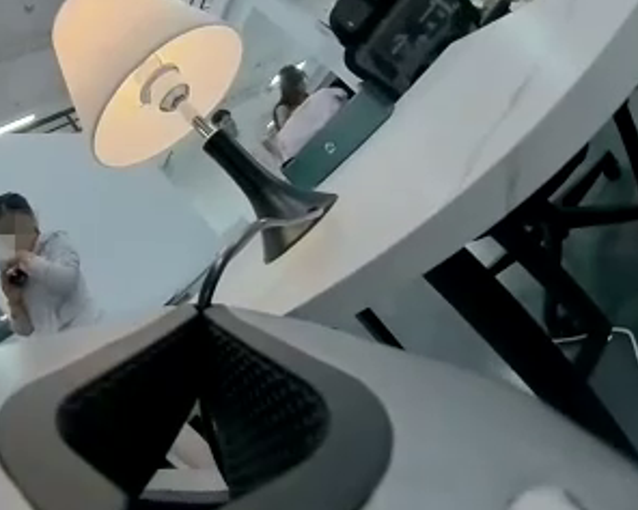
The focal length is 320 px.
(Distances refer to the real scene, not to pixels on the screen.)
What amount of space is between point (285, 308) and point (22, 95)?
22.309 feet

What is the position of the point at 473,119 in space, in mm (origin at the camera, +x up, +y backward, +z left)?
(59, -150, -77)

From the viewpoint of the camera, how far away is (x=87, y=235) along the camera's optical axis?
1.797 m

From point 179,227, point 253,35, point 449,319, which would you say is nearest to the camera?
point 449,319

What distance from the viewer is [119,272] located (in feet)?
6.153

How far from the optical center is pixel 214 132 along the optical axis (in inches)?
11.89

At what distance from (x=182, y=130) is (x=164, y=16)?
0.196 metres

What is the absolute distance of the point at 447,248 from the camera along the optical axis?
11.5 centimetres

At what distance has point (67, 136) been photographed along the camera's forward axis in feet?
6.108

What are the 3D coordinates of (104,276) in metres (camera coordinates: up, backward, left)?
(-0.210, -1.806, 1.304)

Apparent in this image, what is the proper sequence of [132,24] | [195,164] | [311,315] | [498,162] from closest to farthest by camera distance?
[498,162]
[311,315]
[132,24]
[195,164]

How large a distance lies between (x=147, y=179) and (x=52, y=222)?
31.66 inches

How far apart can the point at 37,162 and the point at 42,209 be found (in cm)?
39.5

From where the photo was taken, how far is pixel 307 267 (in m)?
0.195

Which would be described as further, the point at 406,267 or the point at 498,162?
the point at 406,267

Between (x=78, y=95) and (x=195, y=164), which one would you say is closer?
(x=78, y=95)

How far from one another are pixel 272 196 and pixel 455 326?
118.3cm

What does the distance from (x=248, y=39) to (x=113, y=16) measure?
3816 millimetres

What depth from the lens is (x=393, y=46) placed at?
3.453 feet

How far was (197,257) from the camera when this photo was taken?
224.8 centimetres

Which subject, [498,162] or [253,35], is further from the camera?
[253,35]

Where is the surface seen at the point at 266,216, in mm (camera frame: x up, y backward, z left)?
(37, -320, 50)

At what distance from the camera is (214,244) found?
7.848 ft
